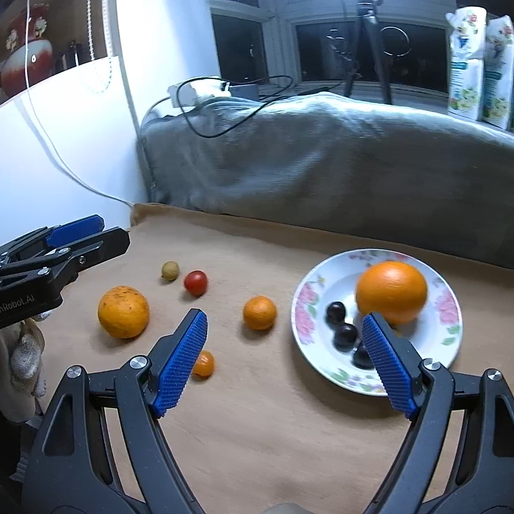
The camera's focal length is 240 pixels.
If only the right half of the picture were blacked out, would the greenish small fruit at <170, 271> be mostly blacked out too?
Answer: no
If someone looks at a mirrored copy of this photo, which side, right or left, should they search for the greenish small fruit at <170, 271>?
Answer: right
